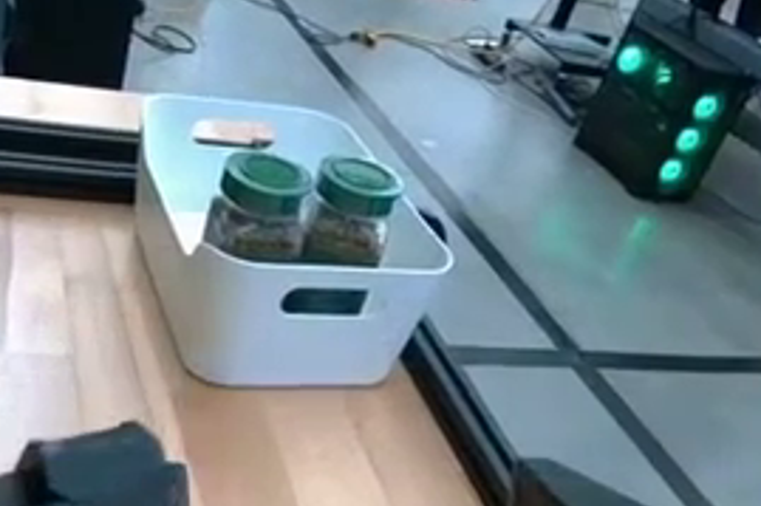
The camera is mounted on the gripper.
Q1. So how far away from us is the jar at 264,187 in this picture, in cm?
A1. 43.8 cm or so.

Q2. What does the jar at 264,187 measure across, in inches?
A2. Close to 1.7 in.

